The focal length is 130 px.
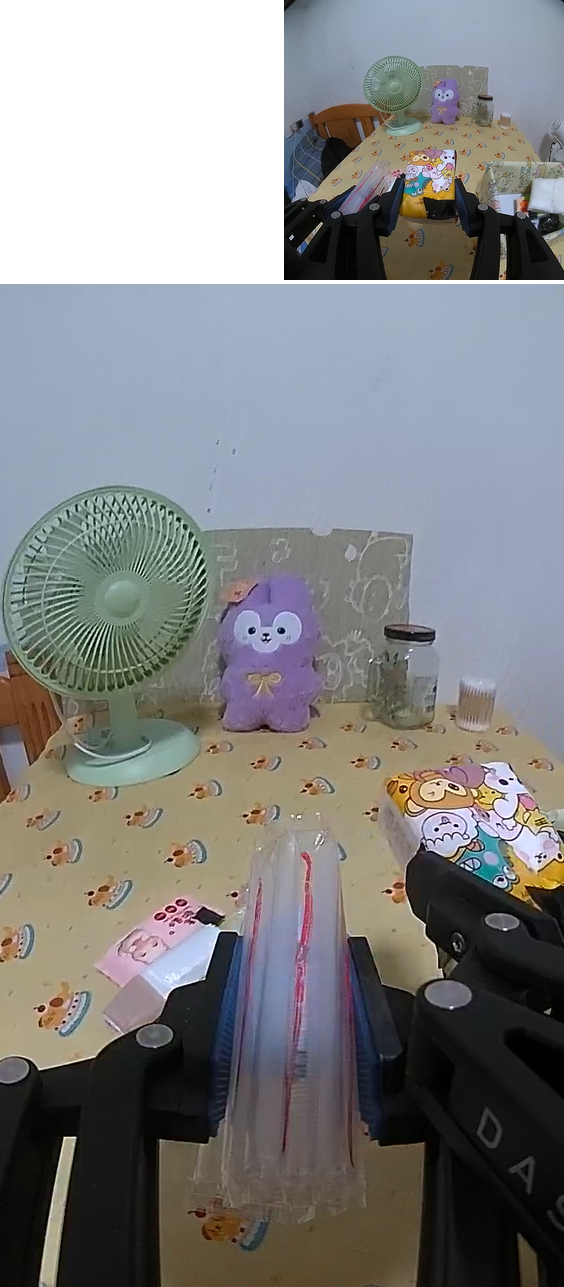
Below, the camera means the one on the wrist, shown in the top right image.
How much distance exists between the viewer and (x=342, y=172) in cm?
37.3

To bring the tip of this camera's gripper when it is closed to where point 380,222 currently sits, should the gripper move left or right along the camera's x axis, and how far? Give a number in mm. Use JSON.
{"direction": "left", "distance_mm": 32}

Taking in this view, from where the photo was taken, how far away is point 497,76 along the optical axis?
55.0 centimetres

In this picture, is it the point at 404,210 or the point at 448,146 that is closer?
the point at 404,210

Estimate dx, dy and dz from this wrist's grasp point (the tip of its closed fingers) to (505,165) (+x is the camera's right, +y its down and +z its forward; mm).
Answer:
(140, -1, 77)

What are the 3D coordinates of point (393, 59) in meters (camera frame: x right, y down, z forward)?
(-0.108, -0.281, 0.391)

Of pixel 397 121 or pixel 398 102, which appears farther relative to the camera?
pixel 397 121

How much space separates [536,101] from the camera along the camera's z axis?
20.74 inches

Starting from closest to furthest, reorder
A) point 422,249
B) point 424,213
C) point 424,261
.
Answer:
point 424,213
point 424,261
point 422,249

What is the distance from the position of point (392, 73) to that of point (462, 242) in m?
0.509

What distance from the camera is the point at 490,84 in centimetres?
58.1

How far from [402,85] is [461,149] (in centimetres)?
29.9

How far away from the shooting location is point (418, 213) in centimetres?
9.2

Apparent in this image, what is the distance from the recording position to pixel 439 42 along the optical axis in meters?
0.536

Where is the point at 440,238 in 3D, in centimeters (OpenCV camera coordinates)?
(3.0, 17.5, 18.9)

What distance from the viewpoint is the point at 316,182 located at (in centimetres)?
64.1

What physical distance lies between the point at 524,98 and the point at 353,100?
1068 millimetres

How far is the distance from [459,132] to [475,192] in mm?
308

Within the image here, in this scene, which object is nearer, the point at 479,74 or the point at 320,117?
the point at 479,74

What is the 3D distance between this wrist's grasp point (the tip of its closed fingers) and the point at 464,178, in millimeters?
221

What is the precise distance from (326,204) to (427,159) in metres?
0.109

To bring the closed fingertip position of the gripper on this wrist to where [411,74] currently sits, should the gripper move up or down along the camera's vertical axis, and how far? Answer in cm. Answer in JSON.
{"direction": "up", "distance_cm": 27.9}

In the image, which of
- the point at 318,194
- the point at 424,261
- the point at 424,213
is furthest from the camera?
the point at 318,194

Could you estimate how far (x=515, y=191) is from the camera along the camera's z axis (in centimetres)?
22.1

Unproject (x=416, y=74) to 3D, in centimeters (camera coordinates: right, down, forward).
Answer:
(-3.0, -23.8, 44.5)

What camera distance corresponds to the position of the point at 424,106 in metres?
0.729

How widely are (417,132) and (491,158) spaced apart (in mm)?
326
